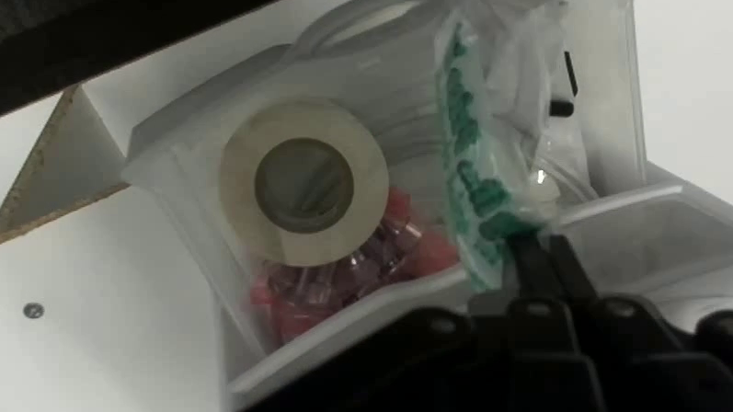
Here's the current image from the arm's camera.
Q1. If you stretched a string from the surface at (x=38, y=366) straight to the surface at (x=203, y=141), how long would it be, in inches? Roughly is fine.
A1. Somewhere around 7 inches.

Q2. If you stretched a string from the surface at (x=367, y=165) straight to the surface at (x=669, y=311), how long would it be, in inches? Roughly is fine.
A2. Somewhere around 4 inches.

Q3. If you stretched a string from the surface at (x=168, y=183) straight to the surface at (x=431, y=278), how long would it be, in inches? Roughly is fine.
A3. Somewhere around 3 inches.

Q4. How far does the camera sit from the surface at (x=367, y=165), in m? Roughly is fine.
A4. The camera is 0.22 meters from the surface at (x=367, y=165).

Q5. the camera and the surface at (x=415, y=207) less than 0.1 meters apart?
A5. no

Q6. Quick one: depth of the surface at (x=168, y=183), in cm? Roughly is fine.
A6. Approximately 20 centimeters.

